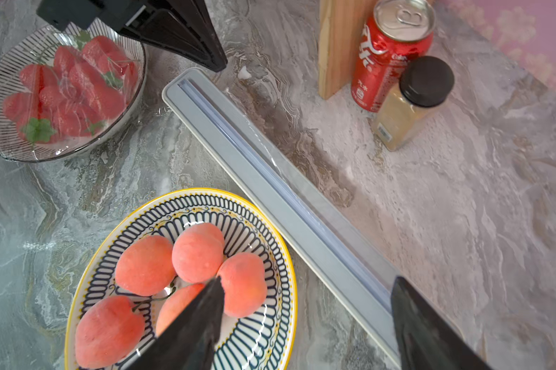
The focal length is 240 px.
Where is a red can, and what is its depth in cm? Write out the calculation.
Location: (396, 38)
Endpoints: (361, 36), (409, 61)
Span in pixels = √((409 - 361)² + (61 - 36)²) = 54 px
True span ≈ 5.0 cm
Distance from the camera = focal length · true span / span in pixels = 240 · 5.0 / 54 = 22.2 cm
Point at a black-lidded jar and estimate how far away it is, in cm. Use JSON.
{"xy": [420, 92], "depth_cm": 19.8}
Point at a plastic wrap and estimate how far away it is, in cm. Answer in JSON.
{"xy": [61, 89], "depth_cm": 28.3}
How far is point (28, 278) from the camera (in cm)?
26.0
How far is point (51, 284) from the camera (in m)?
0.258
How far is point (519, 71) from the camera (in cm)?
32.7
